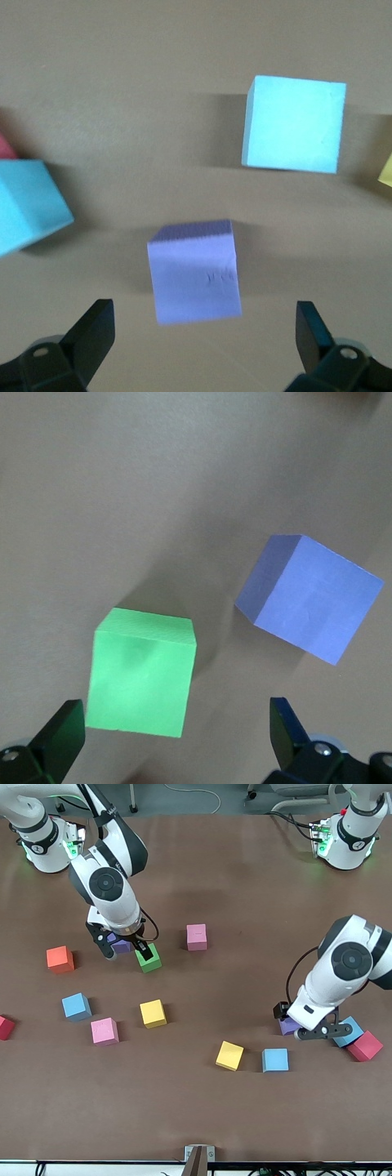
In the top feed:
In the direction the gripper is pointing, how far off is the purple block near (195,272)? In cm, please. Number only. 5.4
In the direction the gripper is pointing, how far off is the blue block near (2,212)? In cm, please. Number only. 5.4
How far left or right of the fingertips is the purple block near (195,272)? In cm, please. left 1.0
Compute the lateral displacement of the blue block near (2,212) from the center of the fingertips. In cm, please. left 14.2
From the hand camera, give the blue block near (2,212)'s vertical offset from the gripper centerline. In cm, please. up 4.9
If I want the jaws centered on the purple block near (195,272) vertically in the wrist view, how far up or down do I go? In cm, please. up 0.7
